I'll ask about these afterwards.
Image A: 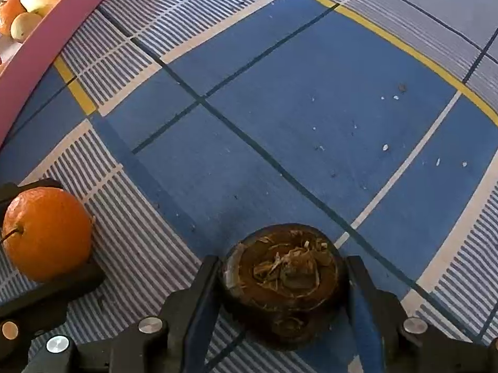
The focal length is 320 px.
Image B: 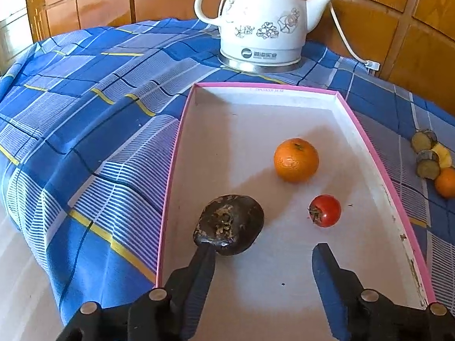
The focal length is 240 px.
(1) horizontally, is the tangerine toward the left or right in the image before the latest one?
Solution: left
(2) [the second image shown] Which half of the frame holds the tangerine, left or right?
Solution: right
